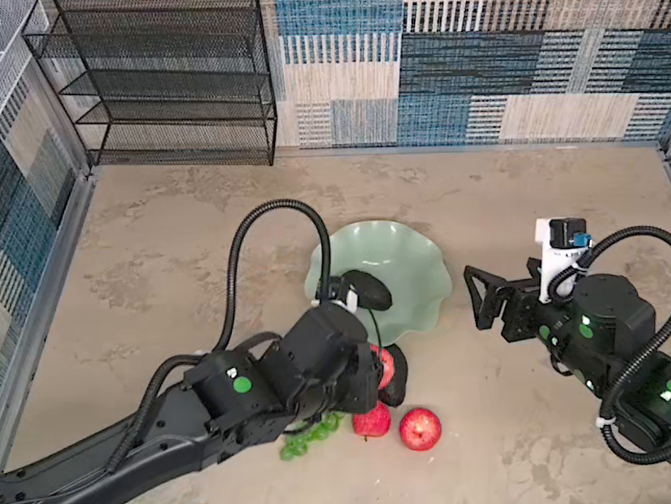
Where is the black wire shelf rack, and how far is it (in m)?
(150, 73), 1.130 m
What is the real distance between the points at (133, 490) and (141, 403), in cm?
6.6
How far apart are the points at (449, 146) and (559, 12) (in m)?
0.35
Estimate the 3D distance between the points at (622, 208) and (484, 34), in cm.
40.9
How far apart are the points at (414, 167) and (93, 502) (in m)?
0.87
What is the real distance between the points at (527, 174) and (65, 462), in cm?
95.3
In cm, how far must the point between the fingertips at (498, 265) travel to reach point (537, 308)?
10.7
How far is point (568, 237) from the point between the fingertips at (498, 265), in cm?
14.1
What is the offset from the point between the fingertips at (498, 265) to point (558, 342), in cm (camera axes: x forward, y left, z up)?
-12.7, -3.4, -6.9
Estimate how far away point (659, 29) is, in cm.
107.7
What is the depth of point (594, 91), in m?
1.18
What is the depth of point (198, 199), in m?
1.17
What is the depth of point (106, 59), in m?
1.11
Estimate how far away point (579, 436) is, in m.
0.87
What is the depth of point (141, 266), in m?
1.07
